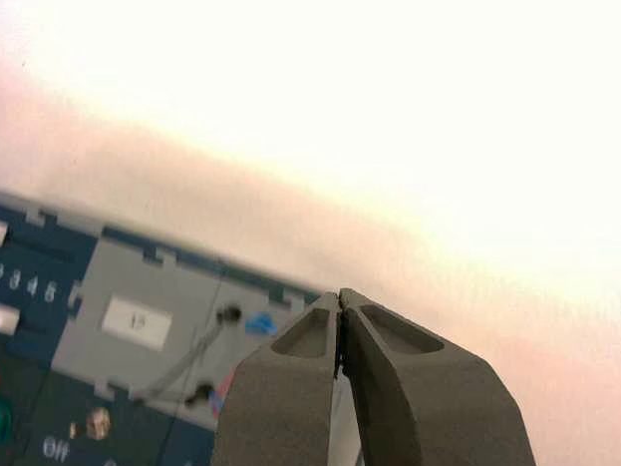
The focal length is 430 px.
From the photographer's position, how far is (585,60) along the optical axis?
15.86 inches

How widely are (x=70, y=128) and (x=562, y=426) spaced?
535 millimetres

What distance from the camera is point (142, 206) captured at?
41.0cm

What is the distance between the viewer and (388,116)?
16.04 inches

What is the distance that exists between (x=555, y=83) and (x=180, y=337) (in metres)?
0.40

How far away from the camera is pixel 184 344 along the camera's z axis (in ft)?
0.98

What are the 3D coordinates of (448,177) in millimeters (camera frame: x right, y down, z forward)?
(128, -52, 394)

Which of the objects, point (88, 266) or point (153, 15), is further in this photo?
point (153, 15)

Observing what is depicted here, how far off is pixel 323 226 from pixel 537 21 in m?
0.29

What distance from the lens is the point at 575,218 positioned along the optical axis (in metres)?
0.38

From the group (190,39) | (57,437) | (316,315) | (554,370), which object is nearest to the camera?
(316,315)

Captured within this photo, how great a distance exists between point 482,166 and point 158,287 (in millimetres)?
302

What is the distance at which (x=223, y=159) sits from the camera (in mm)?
412

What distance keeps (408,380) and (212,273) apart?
0.25 m

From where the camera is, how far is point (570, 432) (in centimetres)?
35.1

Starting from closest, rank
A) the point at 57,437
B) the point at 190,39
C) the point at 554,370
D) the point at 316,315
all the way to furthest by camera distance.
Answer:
the point at 316,315, the point at 57,437, the point at 554,370, the point at 190,39

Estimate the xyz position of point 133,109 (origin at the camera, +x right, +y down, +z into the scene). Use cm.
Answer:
(-17.9, -12.5, 42.7)

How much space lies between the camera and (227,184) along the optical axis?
408mm

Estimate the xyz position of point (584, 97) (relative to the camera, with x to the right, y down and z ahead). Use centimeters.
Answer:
(25.9, -12.8, 39.7)

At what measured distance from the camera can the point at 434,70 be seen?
412mm

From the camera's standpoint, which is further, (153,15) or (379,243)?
(153,15)

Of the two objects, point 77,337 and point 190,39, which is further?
point 190,39

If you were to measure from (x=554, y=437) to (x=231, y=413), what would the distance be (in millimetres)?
382
